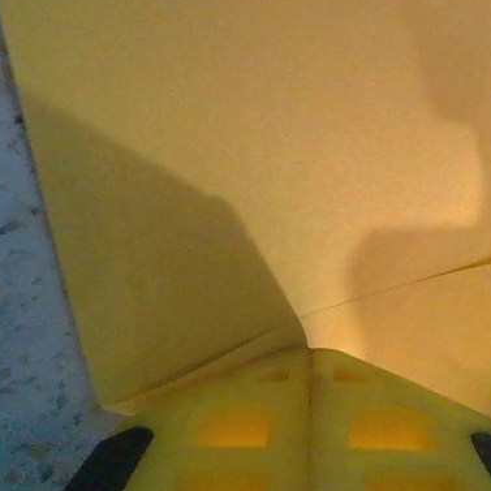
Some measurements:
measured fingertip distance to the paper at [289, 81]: 0.05 metres
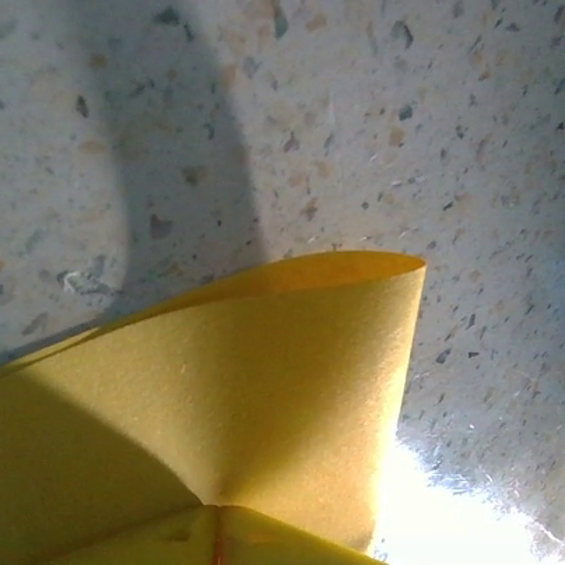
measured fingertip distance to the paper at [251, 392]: 0.03 metres
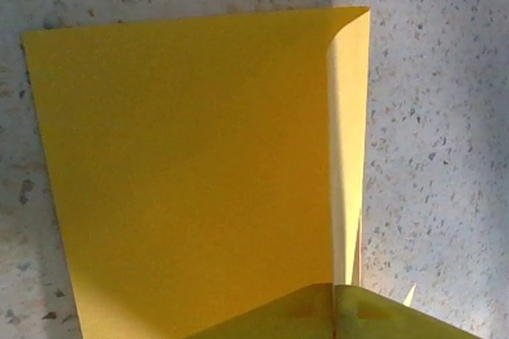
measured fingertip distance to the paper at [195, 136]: 0.05 metres
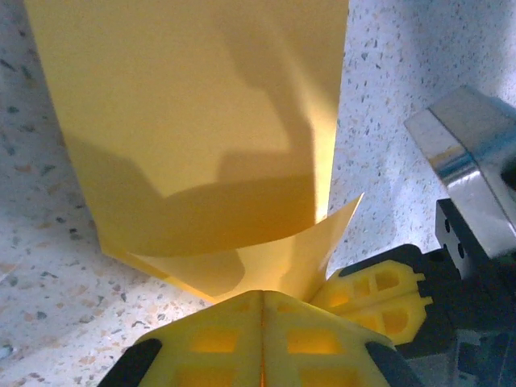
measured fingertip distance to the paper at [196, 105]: 0.06 metres
